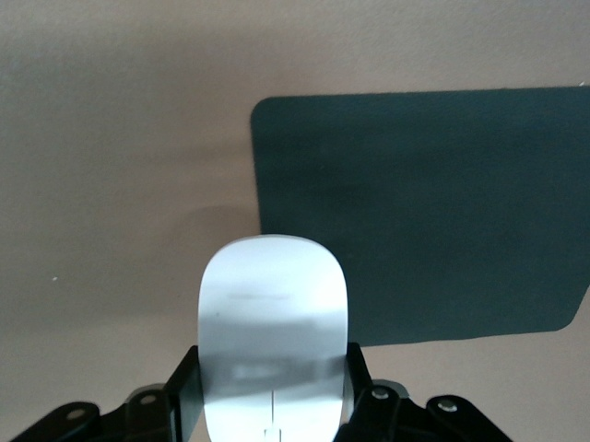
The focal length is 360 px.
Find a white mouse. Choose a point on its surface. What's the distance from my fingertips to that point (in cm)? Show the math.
Where the fingertips would meet: at (275, 359), depth ≈ 16.4 cm
White mouse: at (273, 306), depth ≈ 14.4 cm
Forward = object depth − fingertip depth = 14.4 − 16.4 = -2.0 cm
Right of the fingertips ≈ 0.0 cm
Down from the fingertips ≈ -2.9 cm
Straight-line distance = √(forward² + right² + down²) = √((-2.0)² + 0.0² + (-2.9)²) = 3.5 cm
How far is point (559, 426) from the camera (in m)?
0.306
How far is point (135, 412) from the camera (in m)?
0.106
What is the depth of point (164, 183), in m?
0.177
